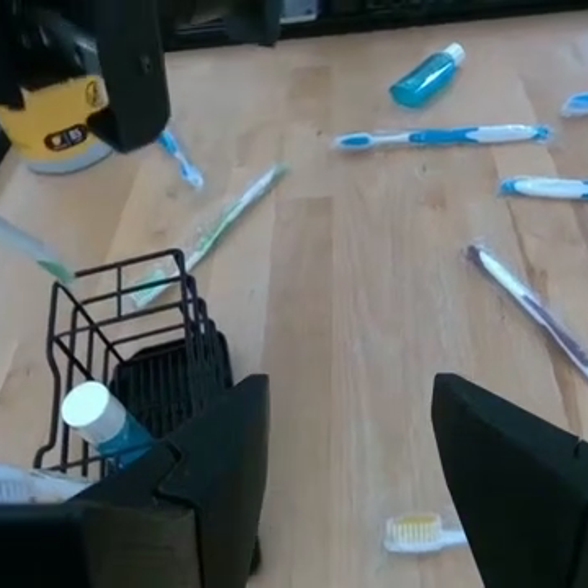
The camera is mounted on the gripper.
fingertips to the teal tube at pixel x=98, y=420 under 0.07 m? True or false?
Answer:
False
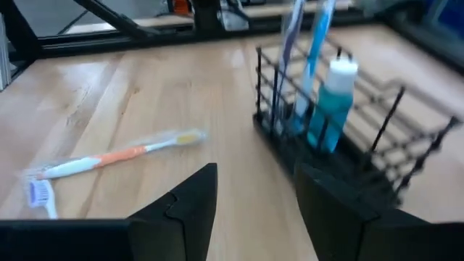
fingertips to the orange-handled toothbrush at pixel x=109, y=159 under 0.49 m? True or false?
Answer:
True
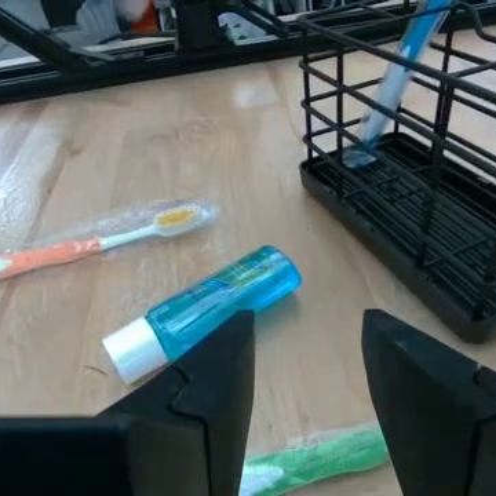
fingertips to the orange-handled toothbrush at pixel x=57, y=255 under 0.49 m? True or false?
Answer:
True
